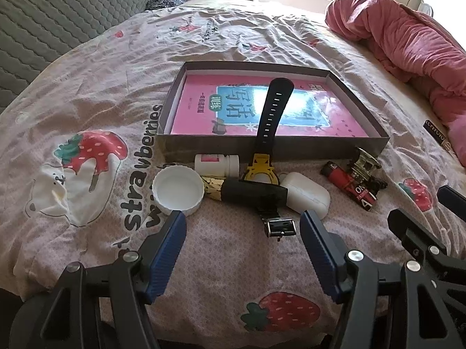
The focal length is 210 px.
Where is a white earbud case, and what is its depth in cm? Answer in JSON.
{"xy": [304, 199], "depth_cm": 20.5}
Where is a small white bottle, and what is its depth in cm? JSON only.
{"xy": [216, 164], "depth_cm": 21.7}
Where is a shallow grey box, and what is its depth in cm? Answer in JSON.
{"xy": [274, 152], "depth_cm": 23.9}
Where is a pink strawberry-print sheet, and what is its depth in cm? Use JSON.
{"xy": [108, 97], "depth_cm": 29.4}
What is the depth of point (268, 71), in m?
0.394
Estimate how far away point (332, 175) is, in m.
0.241
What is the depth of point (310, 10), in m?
2.332
